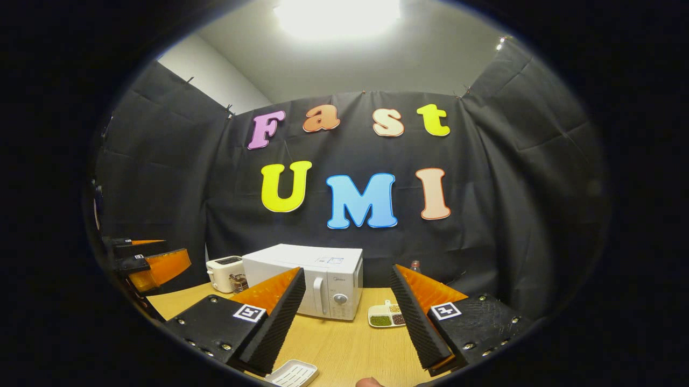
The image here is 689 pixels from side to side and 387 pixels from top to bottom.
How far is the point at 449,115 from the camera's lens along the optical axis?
0.860 meters

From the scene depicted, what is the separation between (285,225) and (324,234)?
8.87 inches

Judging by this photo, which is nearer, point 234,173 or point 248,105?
point 234,173

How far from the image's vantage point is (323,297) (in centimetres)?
44.4

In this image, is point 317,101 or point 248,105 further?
point 248,105

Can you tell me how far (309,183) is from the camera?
90.2 centimetres

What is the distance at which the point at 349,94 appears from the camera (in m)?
1.008

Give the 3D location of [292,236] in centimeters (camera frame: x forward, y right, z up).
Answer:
(85.9, -28.3, -23.8)

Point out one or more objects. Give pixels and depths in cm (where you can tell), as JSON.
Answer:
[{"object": "white microwave oven", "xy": [312, 279], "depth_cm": 45.8}, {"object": "vertical handle", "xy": [318, 303], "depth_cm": 42.9}, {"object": "white ridged tray", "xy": [293, 373]}, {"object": "wooden table", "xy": [344, 344]}]

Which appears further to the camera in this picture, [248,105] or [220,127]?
[248,105]

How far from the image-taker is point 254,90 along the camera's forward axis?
186.5 cm

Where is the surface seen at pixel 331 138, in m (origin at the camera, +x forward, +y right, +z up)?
(0.940, -0.085, 0.387)

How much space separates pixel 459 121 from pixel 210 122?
1.856 meters

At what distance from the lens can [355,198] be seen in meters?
0.854

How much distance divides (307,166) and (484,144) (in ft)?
3.449

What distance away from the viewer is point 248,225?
0.904m

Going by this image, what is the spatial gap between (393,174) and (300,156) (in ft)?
1.749

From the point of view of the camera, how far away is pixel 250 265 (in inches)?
19.43
